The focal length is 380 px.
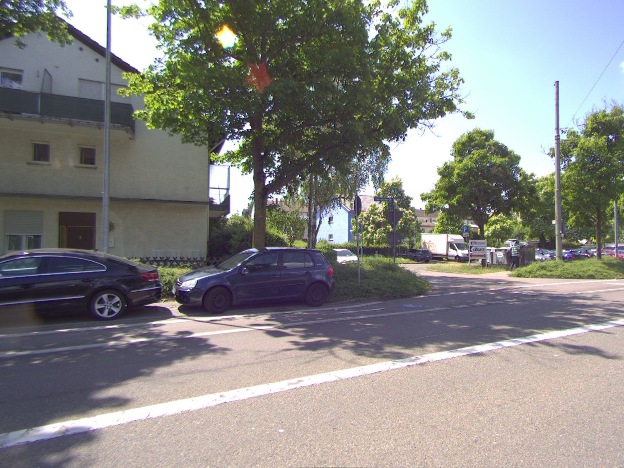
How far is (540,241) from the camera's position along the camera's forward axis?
62166mm

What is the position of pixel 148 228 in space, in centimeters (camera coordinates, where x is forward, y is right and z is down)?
(1759, -725, -24)

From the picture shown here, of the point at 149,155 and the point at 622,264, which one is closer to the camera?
the point at 149,155

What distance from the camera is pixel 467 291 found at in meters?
12.1

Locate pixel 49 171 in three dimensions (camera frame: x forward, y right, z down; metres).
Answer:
(16.45, -10.67, -2.46)

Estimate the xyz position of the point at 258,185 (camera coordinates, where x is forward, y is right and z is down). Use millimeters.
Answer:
(12851, -1753, -1531)

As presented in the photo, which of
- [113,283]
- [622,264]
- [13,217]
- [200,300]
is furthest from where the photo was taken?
[622,264]

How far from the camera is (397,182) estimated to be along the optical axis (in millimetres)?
46552

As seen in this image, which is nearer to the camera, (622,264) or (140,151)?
(140,151)

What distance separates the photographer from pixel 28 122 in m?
15.8

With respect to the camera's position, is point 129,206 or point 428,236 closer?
point 129,206

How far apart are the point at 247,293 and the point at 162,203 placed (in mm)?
10237

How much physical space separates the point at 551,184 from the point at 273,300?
19867 mm

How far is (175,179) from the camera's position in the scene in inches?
708

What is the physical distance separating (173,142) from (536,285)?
53.0 feet

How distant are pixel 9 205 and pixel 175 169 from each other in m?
6.31

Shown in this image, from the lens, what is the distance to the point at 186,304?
32.0ft

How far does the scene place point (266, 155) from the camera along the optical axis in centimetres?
1500

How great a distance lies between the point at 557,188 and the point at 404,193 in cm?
2168

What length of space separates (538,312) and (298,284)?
553 centimetres

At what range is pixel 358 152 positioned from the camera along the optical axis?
1289cm

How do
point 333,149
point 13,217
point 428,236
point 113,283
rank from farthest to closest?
1. point 428,236
2. point 13,217
3. point 333,149
4. point 113,283

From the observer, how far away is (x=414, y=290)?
12.8 m
